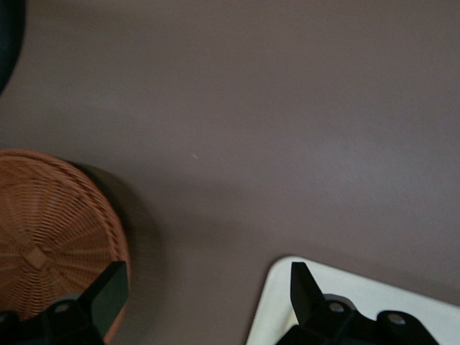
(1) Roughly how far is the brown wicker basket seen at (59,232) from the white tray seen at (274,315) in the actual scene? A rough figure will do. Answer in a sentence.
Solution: Taking depth into account, the brown wicker basket seen at (59,232) and the white tray seen at (274,315) are 310 mm apart.
